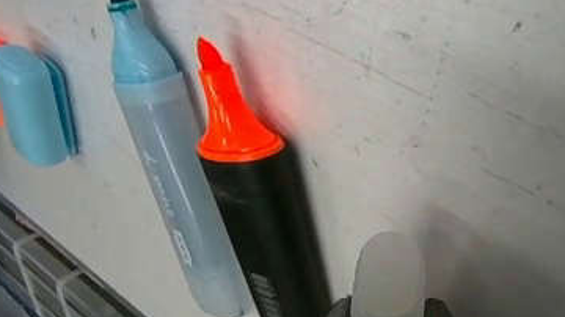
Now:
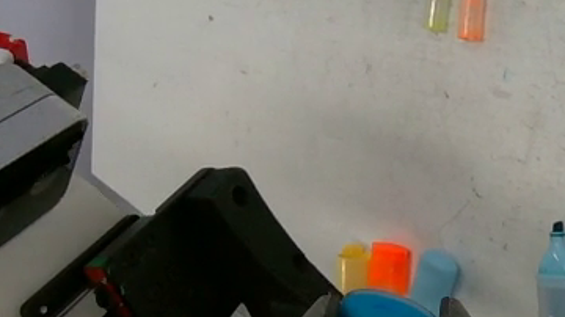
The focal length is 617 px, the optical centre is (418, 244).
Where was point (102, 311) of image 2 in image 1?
moved
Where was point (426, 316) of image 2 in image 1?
moved
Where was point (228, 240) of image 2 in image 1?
moved
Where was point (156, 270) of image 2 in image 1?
moved
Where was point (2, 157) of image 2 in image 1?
moved
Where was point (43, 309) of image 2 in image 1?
moved
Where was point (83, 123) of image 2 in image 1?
moved
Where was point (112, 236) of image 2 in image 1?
moved
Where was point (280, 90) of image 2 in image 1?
out of view
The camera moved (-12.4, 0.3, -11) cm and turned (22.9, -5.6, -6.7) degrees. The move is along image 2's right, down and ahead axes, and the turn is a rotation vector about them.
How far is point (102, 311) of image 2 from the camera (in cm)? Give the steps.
Match in image 1: it moved, so can't triangulate
Depth by eye ≈ 18.6 cm
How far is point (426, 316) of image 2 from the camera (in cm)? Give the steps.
Match in image 1: it moved, so can't triangulate
Depth by eye ≈ 15.0 cm
